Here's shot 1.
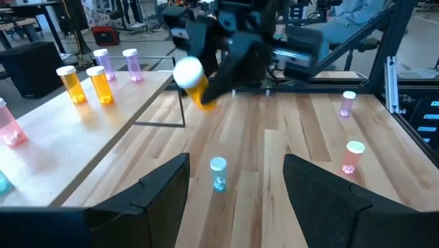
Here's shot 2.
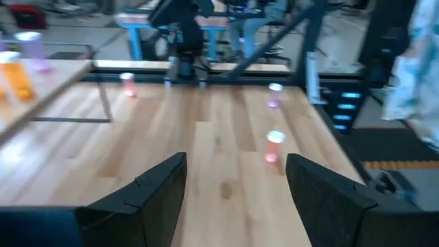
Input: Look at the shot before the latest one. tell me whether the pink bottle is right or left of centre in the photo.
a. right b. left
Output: a.
